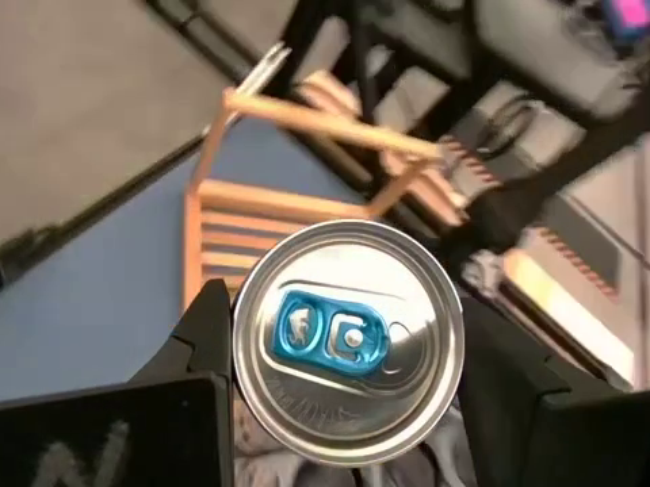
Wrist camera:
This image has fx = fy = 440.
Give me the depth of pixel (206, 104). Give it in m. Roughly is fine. 1.78 meters
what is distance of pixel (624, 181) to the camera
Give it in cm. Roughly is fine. 324 centimeters
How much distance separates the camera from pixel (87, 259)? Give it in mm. 432 millimeters
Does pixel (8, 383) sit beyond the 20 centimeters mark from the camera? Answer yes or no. yes
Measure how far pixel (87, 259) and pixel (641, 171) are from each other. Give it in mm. 4201 millimeters
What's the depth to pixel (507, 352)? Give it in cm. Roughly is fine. 8 centimeters
